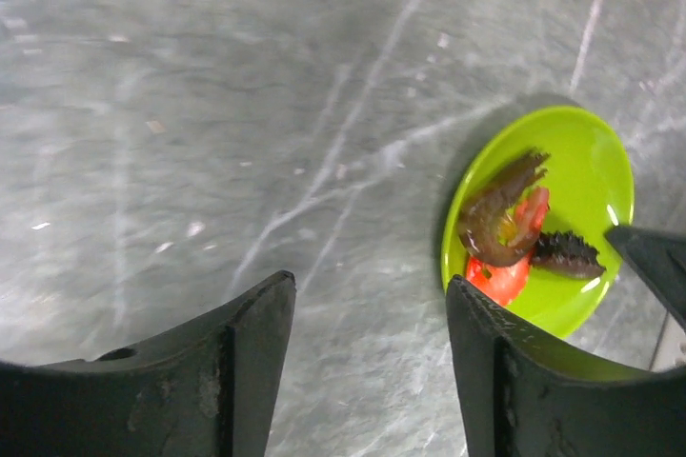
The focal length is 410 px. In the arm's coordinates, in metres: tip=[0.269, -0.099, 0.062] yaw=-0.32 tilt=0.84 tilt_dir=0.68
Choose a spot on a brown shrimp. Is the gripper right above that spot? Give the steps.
Brown shrimp: pixel (483, 221)
Where the gripper would land: (315, 247)
Error right in the image ≈ 0.088 m
Error up in the image ≈ 0.008 m
Image right, in the arm's axes = (cos(yaw), sin(yaw)) = (cos(-0.32), sin(-0.32)) = (0.949, -0.315)
Image up, in the arm's axes = (-sin(yaw), cos(yaw)) = (0.315, 0.949)
Move = error right × image right + error up × image up = 0.088 × (0.949, -0.315) + 0.008 × (0.315, 0.949) = (0.086, -0.020) m
Goal = tip + move = (0.269, -0.099) + (0.086, -0.020) = (0.355, -0.119) m
Length of the move = √(0.086² + (-0.020)²) = 0.088 m
Lined up (within 0.02 m)? 0.088 ≥ 0.02, so no
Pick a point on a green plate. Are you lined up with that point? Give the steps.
Green plate: pixel (587, 181)
Where the gripper would land: (315, 247)
Error right in the image ≈ 0.178 m
Error up in the image ≈ 0.025 m
Image right, in the arm's axes = (cos(yaw), sin(yaw)) = (cos(-0.32), sin(-0.32)) = (0.949, -0.315)
Image up, in the arm's axes = (-sin(yaw), cos(yaw)) = (0.315, 0.949)
Move = error right × image right + error up × image up = 0.178 × (0.949, -0.315) + 0.025 × (0.315, 0.949) = (0.177, -0.032) m
Goal = tip + move = (0.269, -0.099) + (0.177, -0.032) = (0.446, -0.131) m
Length of the move = √(0.177² + (-0.032)²) = 0.180 m
Lined up (within 0.02 m)? 0.180 ≥ 0.02, so no
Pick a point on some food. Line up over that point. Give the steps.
Food: pixel (506, 243)
Where the gripper would land: (315, 247)
Error right in the image ≈ 0.102 m
Error up in the image ≈ -0.005 m
Image right, in the arm's axes = (cos(yaw), sin(yaw)) = (cos(-0.32), sin(-0.32)) = (0.949, -0.315)
Image up, in the arm's axes = (-sin(yaw), cos(yaw)) = (0.315, 0.949)
Move = error right × image right + error up × image up = 0.102 × (0.949, -0.315) + (-0.005) × (0.315, 0.949) = (0.095, -0.037) m
Goal = tip + move = (0.269, -0.099) + (0.095, -0.037) = (0.364, -0.136) m
Length of the move = √(0.095² + (-0.037)²) = 0.102 m
Already lined up (within 0.02 m)? 0.102 ≥ 0.02, so no
